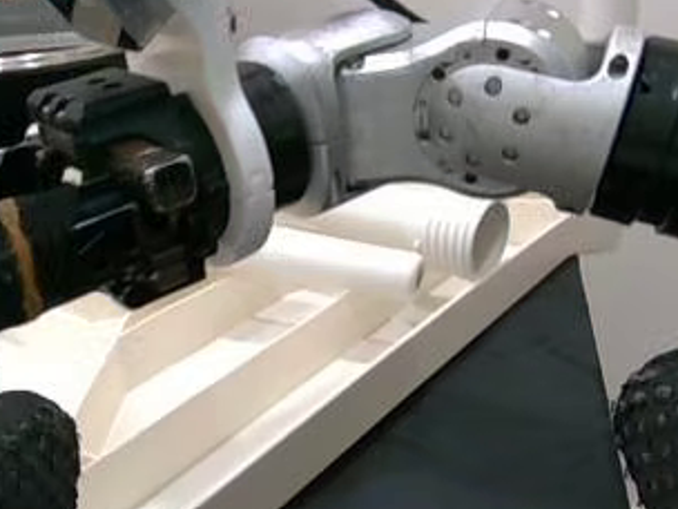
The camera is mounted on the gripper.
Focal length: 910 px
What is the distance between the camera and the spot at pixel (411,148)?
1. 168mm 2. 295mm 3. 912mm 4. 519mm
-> 2
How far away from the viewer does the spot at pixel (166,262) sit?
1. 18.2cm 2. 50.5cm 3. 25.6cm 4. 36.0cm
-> 3
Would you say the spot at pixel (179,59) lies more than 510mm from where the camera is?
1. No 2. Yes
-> 1
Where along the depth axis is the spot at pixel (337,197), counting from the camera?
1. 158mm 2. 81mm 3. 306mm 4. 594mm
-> 3
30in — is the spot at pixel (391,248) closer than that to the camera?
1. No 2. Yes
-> 2
